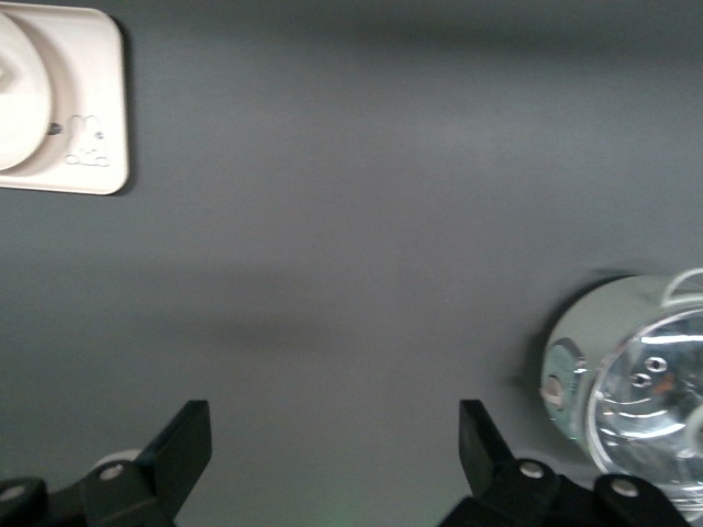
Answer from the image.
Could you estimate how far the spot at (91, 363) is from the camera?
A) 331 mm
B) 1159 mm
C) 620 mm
C
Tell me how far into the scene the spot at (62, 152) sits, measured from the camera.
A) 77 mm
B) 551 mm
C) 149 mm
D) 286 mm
B
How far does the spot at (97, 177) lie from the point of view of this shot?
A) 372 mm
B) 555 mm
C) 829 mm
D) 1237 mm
B
